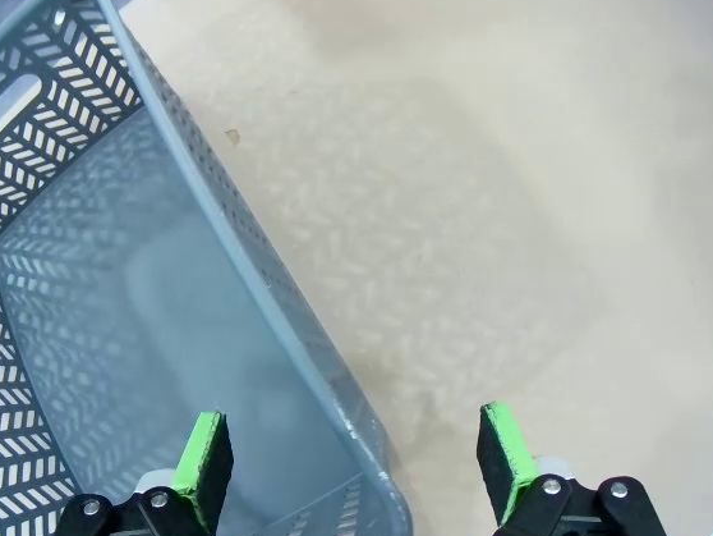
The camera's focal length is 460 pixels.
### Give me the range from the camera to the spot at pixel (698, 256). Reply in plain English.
I'd say 236 millimeters.

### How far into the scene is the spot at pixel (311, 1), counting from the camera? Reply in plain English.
293 millimeters, roughly.

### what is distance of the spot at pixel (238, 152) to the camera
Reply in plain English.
The spot at pixel (238, 152) sits about 278 millimeters away.

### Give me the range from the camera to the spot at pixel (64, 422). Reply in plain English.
Depth: 257 millimeters.

